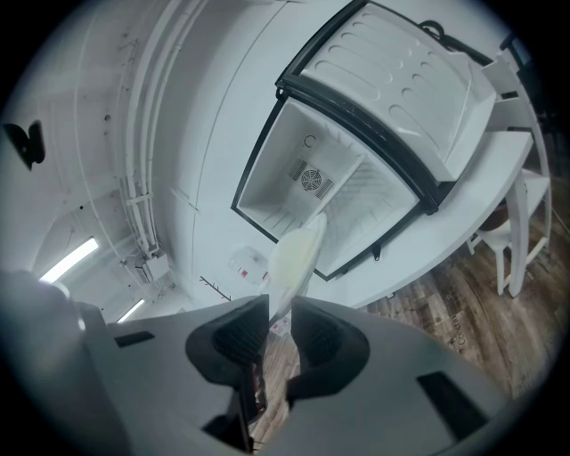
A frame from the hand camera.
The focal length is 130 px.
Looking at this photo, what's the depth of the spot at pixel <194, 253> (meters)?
The camera is 2.024 meters from the spot at pixel <194, 253>.

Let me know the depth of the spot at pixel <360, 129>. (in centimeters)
21.3 centimeters from the camera.

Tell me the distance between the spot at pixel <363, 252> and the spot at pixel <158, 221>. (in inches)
Roughly 126.2 inches.

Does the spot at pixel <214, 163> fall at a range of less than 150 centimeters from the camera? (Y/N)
Y

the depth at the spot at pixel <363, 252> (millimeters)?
That's 366 millimeters.

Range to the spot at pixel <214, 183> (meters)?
Roughly 1.223 meters.

